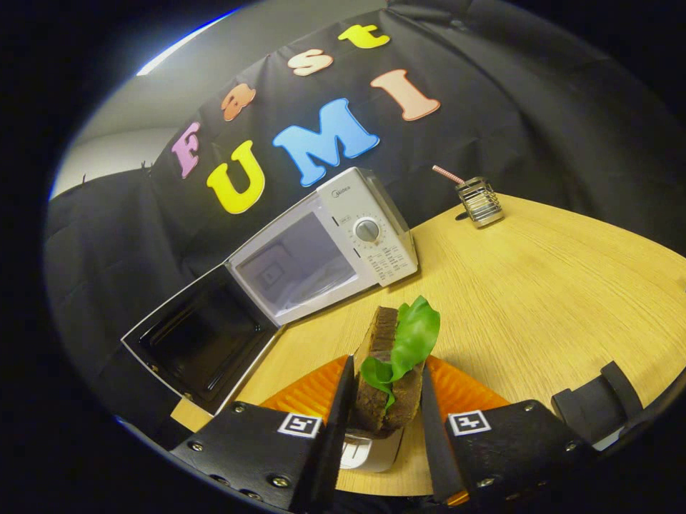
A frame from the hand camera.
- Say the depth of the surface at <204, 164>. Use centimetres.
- It's roughly 94.9 cm from the lens.
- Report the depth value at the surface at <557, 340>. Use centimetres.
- Its depth is about 13.4 cm.
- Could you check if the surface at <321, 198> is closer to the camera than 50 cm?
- yes
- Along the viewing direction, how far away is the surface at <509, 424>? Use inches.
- 1.7 in, roughly.
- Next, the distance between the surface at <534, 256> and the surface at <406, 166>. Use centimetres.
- They're about 59.9 cm apart.
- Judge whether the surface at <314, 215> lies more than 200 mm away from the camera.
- yes
